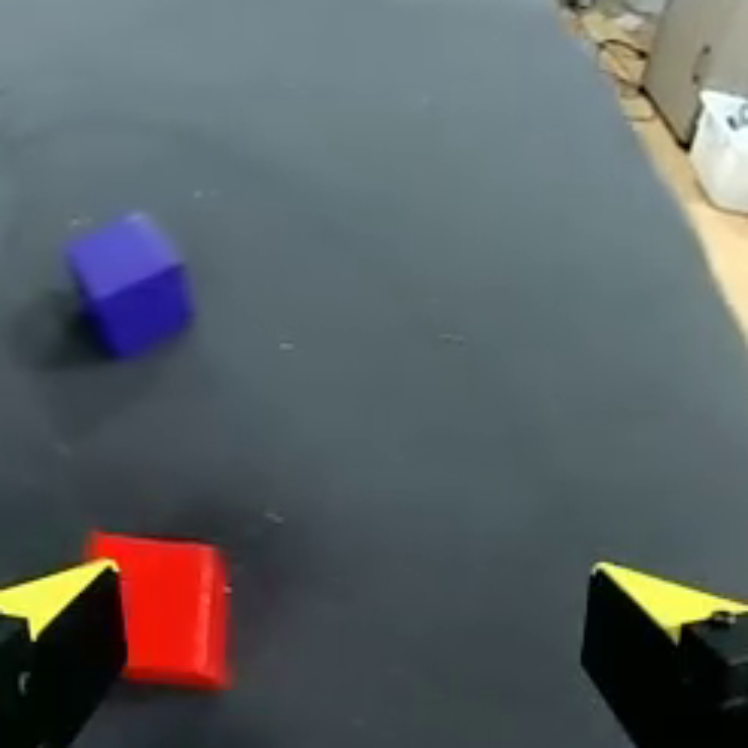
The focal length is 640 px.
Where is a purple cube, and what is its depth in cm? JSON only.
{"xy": [129, 272], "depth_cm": 18.9}
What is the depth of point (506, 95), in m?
0.329
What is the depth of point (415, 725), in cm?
14.1
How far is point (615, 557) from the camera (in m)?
0.172
